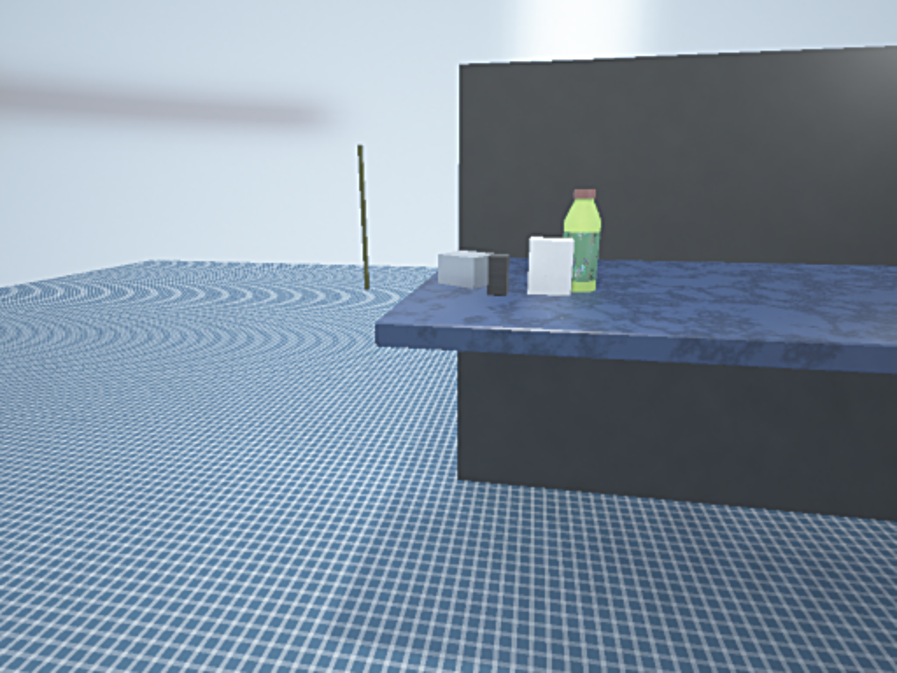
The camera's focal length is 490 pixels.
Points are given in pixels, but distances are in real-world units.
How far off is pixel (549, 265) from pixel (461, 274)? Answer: 14 centimeters.
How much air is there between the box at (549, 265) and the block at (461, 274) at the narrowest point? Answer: 7 centimeters.
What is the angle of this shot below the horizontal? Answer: 17°.
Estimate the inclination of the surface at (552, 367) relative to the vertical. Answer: 0°.
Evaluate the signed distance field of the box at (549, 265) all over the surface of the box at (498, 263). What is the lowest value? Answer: 3 centimeters.
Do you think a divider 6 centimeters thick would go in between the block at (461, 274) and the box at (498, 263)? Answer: No.
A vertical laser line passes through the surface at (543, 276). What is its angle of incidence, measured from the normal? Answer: 90°.
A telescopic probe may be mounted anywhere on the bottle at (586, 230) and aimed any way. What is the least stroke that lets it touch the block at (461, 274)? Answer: 10 centimeters.
